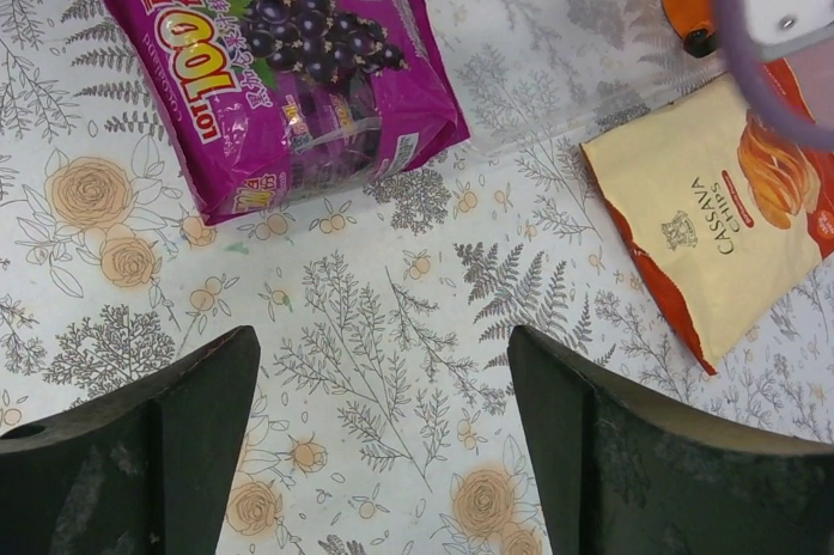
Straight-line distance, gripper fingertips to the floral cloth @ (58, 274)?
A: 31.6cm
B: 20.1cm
B
